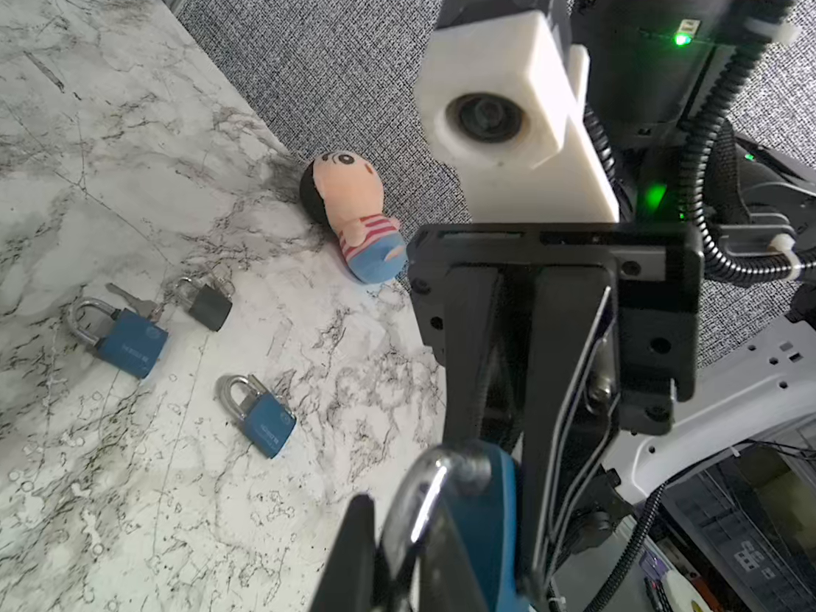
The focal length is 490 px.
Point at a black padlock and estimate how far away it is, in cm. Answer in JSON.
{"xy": [202, 299], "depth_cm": 40.7}
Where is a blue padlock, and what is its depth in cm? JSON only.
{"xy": [133, 342], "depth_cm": 33.0}
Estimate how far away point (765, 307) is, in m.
0.681
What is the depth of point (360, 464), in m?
0.439
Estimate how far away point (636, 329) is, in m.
0.165
